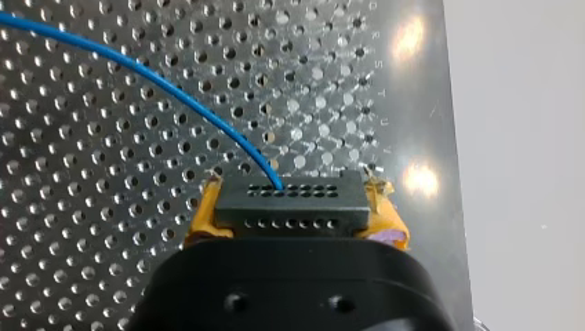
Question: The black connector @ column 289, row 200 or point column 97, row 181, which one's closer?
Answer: black connector @ column 289, row 200

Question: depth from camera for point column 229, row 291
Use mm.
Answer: 75

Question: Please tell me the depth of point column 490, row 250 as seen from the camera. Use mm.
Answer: 322

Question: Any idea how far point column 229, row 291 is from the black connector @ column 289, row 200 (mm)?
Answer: 42

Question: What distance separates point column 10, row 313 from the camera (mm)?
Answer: 306

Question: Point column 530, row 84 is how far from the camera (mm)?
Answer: 315

